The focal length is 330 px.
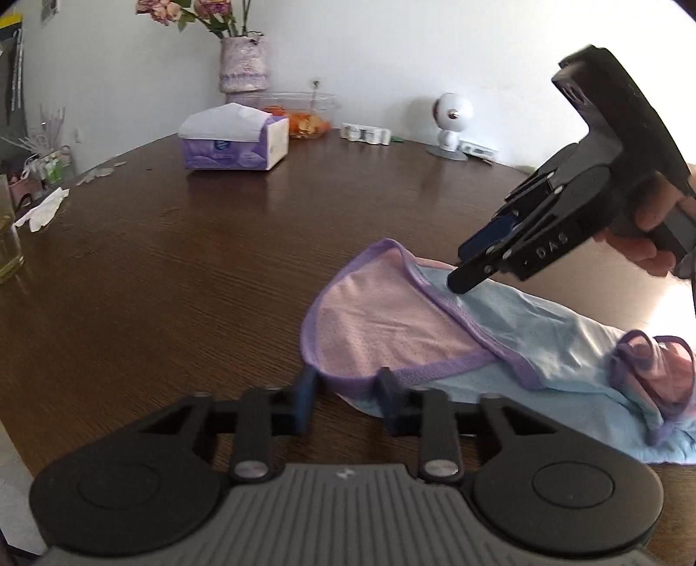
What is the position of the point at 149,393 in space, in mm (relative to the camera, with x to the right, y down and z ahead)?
(-115, 58, 156)

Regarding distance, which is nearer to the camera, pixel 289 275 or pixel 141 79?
pixel 289 275

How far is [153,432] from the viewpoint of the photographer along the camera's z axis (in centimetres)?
6.9

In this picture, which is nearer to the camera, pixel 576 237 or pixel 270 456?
pixel 270 456

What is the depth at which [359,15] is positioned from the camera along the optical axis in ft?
1.703

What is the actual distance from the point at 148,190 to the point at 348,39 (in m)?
0.552

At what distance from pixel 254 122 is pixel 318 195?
0.129 m

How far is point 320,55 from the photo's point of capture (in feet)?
1.976

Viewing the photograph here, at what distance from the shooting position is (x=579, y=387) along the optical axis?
0.545ft

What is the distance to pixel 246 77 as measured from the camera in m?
0.614

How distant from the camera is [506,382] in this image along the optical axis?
17.3cm

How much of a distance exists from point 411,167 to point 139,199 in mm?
419

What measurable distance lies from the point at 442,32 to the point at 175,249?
66.8 cm

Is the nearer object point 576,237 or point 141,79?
point 576,237

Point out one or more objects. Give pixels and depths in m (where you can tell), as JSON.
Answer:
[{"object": "dark wooden table", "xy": [195, 261], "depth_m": 0.250}, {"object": "white gadget", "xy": [450, 126], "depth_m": 0.540}, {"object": "pink mesh panel", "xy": [383, 330]}, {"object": "small light-blue garment", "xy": [513, 322]}, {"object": "flower vase", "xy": [244, 65], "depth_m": 0.590}, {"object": "purple tissue box", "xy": [235, 144], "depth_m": 0.365}]

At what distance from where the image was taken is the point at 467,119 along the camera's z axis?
0.540 metres

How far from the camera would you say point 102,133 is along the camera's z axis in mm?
891

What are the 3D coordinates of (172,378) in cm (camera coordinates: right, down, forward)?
(-10.3, 5.0, 16.7)
